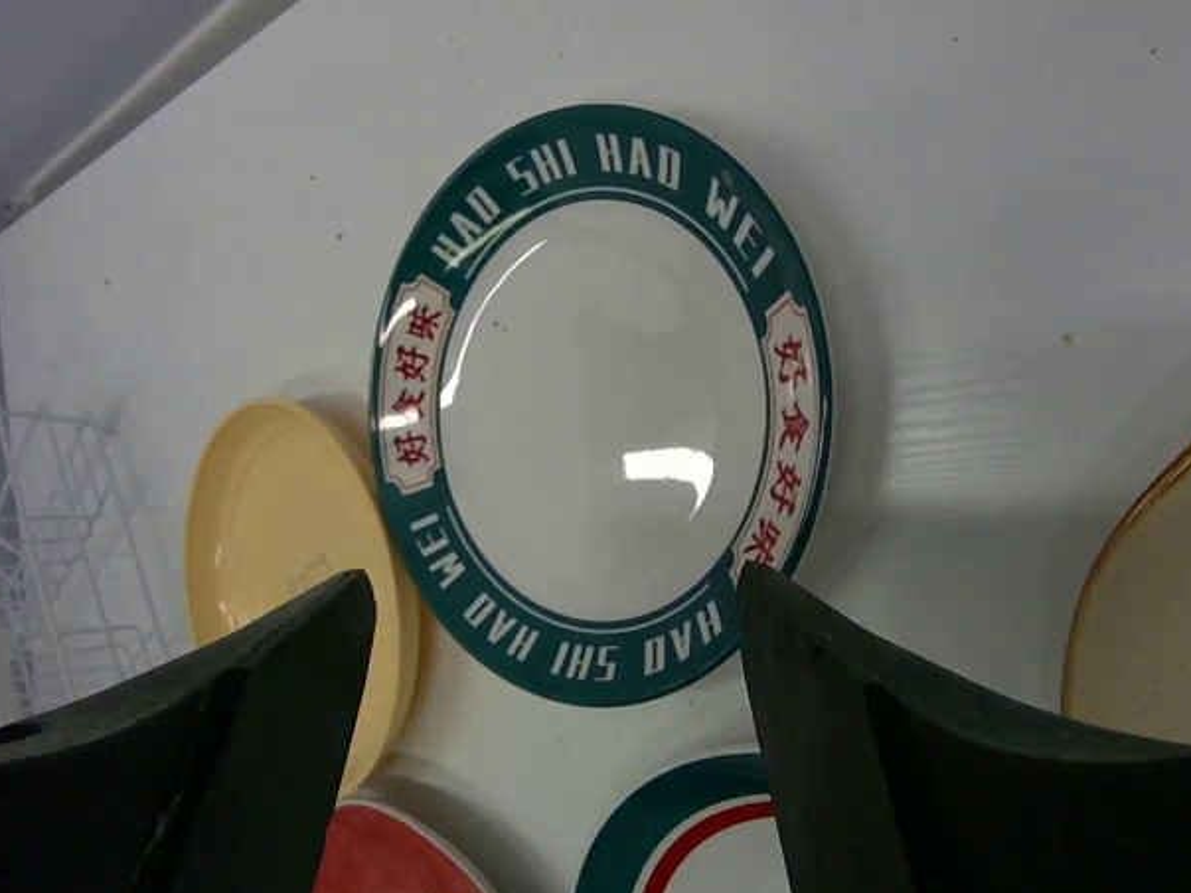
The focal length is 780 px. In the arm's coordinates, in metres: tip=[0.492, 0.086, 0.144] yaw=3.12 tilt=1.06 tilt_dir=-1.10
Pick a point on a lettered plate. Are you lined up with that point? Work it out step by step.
Lettered plate: pixel (599, 405)
Spot straight below the gripper: (782, 547)
Offset right in the image ≈ -0.075 m
Offset up in the image ≈ 0.046 m
Image right, in the arm's axes = (cos(yaw), sin(yaw)) = (cos(3.12), sin(3.12)) = (-1.000, 0.022)
Image up, in the arm's axes = (-sin(yaw), cos(yaw)) = (-0.022, -1.000)
Move = offset right * image right + offset up * image up = -0.075 * (-1.000, 0.022) + 0.046 * (-0.022, -1.000) = (0.074, -0.048) m
Goal = tip + move = (0.492, 0.086) + (0.074, -0.048) = (0.566, 0.038) m
Distance to move = sqrt(0.074^2 + (-0.048)^2) = 0.088 m
Lined up (within 0.02 m)? 0.088 >= 0.02, so no
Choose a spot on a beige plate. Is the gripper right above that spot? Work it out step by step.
Beige plate: pixel (1142, 615)
Spot straight below the gripper: (782, 547)
Offset right in the image ≈ 0.084 m
Offset up in the image ≈ -0.010 m
Image right, in the arm's axes = (cos(yaw), sin(yaw)) = (cos(3.12), sin(3.12)) = (-1.000, 0.022)
Image up, in the arm's axes = (-sin(yaw), cos(yaw)) = (-0.022, -1.000)
Move = offset right * image right + offset up * image up = 0.084 * (-1.000, 0.022) + (-0.010) * (-0.022, -1.000) = (-0.084, 0.012) m
Goal = tip + move = (0.492, 0.086) + (-0.084, 0.012) = (0.408, 0.098) m
Distance to move = sqrt((-0.084)^2 + 0.012^2) = 0.085 m
Lined up (within 0.02 m)? 0.085 >= 0.02, so no
